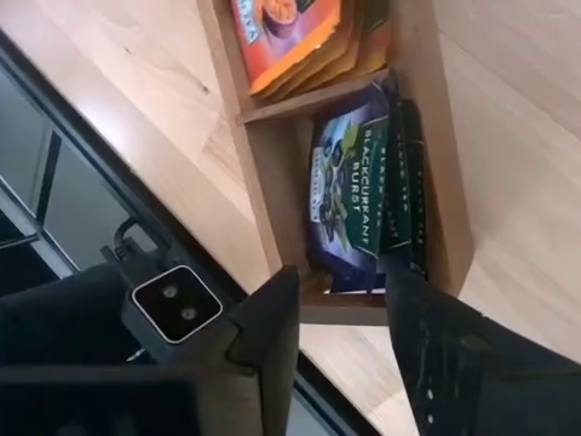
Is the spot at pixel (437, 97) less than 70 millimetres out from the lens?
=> no
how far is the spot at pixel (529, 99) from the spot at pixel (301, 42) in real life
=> 92 millimetres
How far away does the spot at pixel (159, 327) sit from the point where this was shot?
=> 229 millimetres
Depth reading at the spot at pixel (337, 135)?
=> 145 millimetres
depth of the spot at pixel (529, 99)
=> 147 millimetres
